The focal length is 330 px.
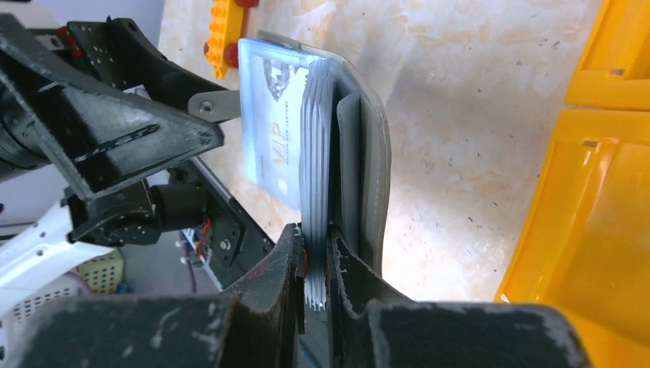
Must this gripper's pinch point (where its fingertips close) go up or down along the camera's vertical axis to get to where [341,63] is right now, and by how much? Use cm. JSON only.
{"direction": "up", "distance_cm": 7.0}

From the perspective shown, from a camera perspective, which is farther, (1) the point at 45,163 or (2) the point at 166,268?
(2) the point at 166,268

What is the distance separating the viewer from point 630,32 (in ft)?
0.441

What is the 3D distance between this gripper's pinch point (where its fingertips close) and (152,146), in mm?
115

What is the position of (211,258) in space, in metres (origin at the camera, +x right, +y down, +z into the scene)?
(-0.158, 0.100, 0.458)

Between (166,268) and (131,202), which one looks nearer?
(131,202)

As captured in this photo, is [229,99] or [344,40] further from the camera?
[344,40]

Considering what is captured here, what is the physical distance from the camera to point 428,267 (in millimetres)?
247

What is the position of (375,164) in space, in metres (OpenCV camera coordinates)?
(0.018, -0.008, 0.122)

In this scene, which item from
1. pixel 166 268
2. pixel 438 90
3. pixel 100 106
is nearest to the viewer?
pixel 100 106

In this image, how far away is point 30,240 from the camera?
0.350 m

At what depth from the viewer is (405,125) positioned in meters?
0.251

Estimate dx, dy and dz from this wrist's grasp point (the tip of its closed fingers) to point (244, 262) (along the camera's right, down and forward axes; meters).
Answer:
(-0.095, 0.074, 0.259)

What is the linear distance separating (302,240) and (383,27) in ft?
0.668

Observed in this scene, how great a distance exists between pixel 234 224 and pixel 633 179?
0.363 meters

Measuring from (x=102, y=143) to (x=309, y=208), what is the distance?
14.5 centimetres

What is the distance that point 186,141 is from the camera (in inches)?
7.60

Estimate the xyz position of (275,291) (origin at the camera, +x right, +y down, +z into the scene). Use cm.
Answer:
(-1.1, 2.4, 7.6)

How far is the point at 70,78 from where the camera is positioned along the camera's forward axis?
0.561ft

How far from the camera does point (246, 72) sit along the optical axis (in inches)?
7.84

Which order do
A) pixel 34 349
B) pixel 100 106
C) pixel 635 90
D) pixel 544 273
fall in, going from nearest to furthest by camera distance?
1. pixel 34 349
2. pixel 635 90
3. pixel 544 273
4. pixel 100 106

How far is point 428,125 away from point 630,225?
0.126 metres

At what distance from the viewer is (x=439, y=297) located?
0.243 m

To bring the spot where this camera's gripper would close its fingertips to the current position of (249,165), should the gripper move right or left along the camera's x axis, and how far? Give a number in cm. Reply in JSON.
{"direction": "left", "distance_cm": 4.8}

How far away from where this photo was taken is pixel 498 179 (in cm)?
20.9

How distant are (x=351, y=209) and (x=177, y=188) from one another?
1.201 feet
